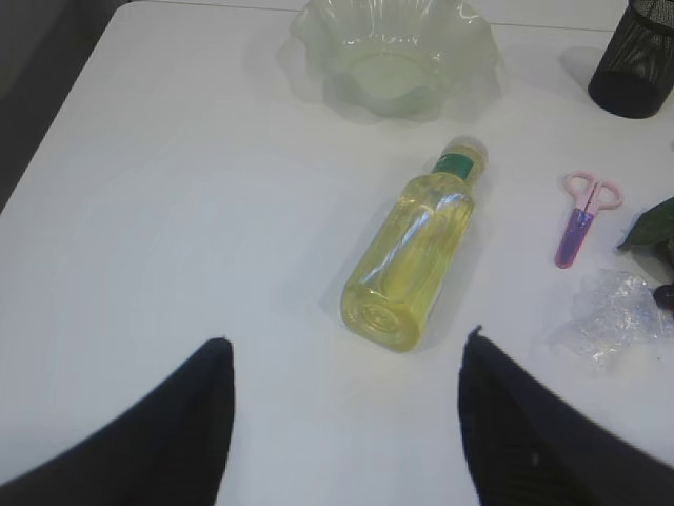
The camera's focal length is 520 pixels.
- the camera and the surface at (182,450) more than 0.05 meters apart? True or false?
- true
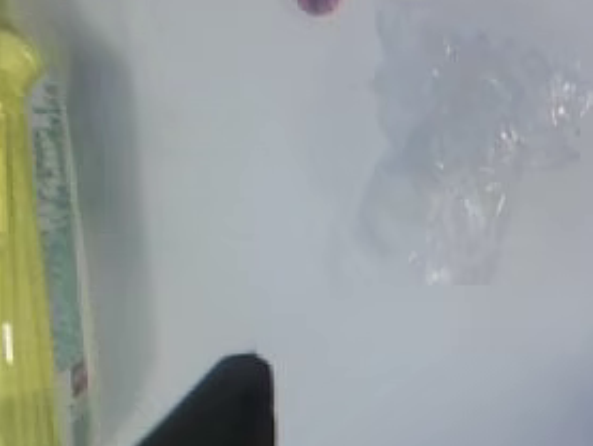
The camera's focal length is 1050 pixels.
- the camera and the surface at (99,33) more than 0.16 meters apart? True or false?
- true
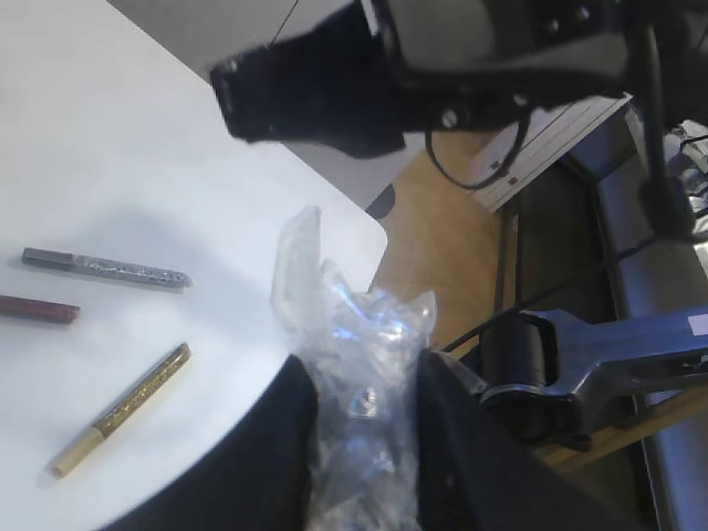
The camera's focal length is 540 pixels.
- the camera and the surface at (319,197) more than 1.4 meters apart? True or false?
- false
